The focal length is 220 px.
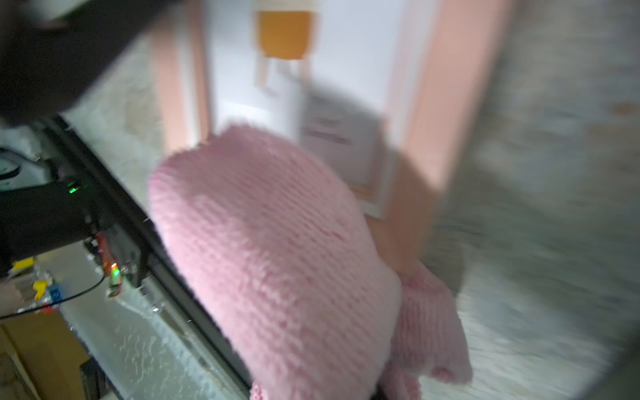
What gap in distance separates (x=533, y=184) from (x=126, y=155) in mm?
272

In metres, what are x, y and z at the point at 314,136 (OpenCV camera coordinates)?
(-0.003, -0.026, 0.101)

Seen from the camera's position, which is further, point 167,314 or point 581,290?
point 167,314

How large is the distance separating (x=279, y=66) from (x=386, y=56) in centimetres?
4.7

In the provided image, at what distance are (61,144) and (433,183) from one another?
0.360m

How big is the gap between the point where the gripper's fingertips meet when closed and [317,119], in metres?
0.083

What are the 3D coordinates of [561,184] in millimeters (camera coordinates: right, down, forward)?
(79, -4, 74)

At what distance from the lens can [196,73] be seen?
119mm

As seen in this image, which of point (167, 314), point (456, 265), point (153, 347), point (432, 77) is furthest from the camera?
point (153, 347)

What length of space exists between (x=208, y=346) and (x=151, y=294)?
0.285ft

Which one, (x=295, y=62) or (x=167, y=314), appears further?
(x=167, y=314)

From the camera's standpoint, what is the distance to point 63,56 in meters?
0.065

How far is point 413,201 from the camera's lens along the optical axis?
0.088 m

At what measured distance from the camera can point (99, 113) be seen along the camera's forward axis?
19.7 centimetres

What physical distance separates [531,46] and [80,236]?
14.67 inches

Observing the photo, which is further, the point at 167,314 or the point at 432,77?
the point at 167,314

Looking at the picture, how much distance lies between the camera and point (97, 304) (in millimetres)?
340

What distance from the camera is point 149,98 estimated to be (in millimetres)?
159

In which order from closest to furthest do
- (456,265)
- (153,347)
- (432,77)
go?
(432,77), (456,265), (153,347)

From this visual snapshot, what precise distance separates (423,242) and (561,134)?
0.054m

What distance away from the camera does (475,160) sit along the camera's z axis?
0.082 metres

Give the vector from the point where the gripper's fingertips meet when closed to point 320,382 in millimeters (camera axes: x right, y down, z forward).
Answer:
(-1, -15, -48)

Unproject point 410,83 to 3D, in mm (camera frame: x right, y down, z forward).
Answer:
(31, -37, 78)

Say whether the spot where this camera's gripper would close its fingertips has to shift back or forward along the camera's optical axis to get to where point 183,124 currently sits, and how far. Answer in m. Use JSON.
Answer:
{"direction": "forward", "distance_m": 0.040}

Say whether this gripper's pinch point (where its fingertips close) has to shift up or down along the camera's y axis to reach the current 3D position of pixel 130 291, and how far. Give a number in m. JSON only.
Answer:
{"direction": "down", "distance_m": 0.052}

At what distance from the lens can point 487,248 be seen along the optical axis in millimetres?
89

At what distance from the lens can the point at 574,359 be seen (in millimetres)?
87
